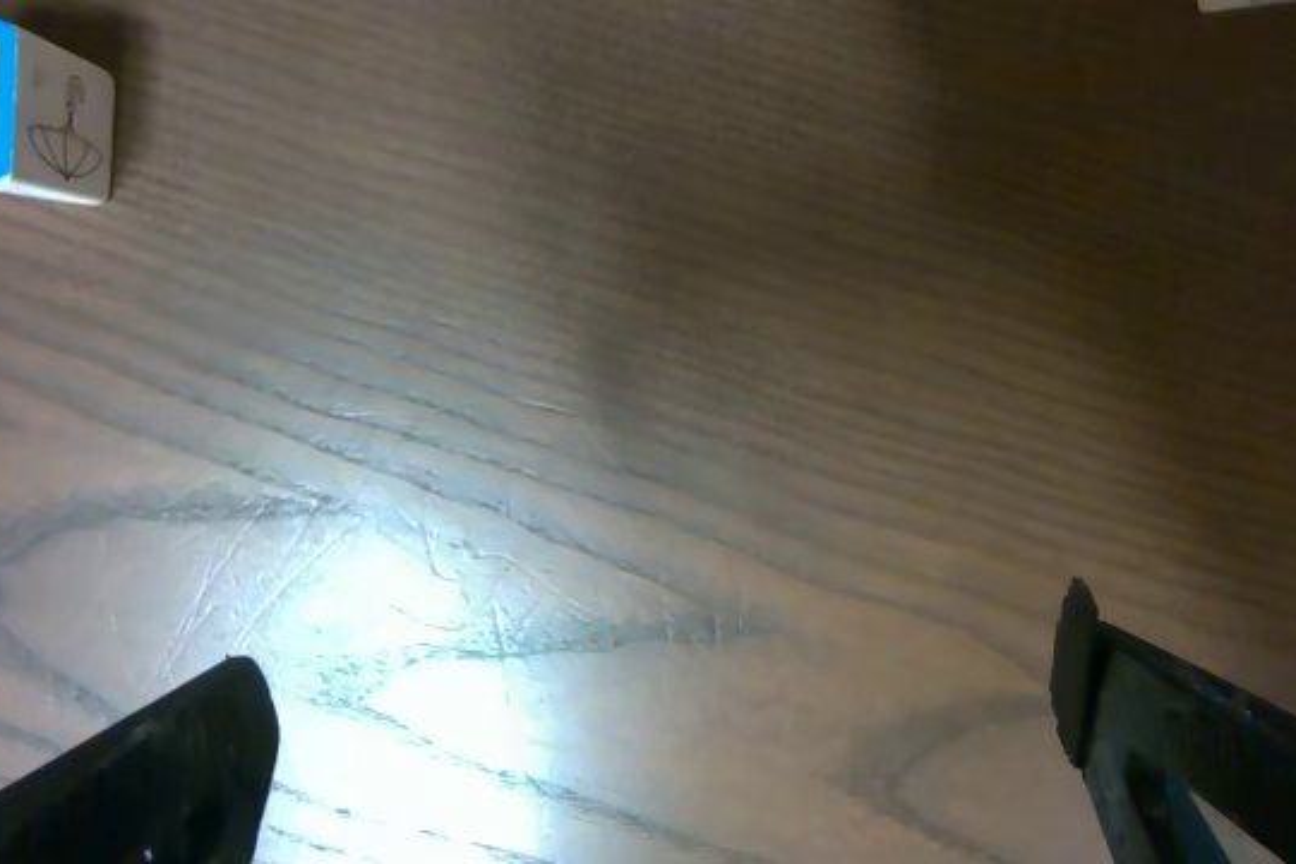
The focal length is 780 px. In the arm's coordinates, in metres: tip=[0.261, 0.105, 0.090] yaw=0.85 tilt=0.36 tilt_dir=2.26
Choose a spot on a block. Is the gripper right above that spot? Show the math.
Block: pixel (1, 104)
Going straight down, the gripper lands at: (625, 537)
Gap right in the picture ≈ -0.120 m
Gap up in the picture ≈ 0.093 m
Picture right, in the arm's axes = (cos(yaw), sin(yaw)) = (cos(0.85), sin(0.85)) = (0.660, 0.751)
Picture up, in the arm's axes = (-sin(yaw), cos(yaw)) = (-0.751, 0.660)
Move = gap right × picture right + gap up × picture up = -0.120 × (0.660, 0.751) + 0.093 × (-0.751, 0.660) = (-0.149, -0.029) m
New position = tip + move = (0.261, 0.105) + (-0.149, -0.029) = (0.112, 0.076) m
Distance to move = √((-0.149)² + (-0.029)²) = 0.152 m
Lined up (within 0.02 m)? 0.152 ≥ 0.02, so no
